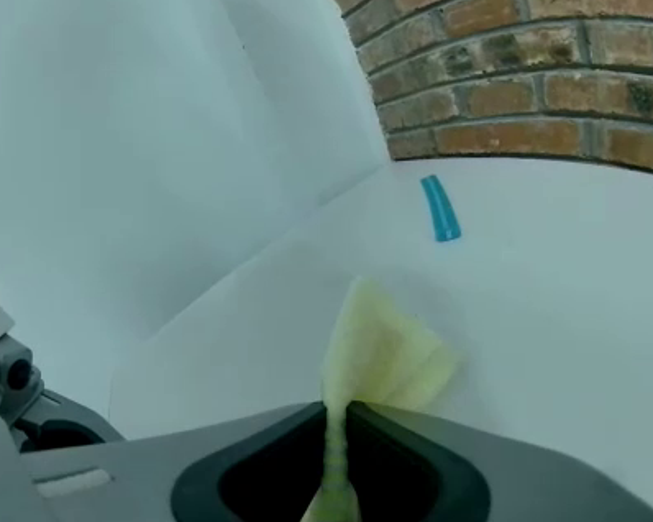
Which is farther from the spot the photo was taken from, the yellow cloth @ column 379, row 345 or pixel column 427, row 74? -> pixel column 427, row 74
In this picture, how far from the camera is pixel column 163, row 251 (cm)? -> 33.3cm
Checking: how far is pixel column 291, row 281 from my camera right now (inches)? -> 10.3in
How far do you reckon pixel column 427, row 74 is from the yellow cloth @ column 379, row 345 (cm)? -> 42.0cm
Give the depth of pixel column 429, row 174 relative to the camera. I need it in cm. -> 35.5cm
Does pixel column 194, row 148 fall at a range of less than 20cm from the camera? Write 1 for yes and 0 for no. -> 0
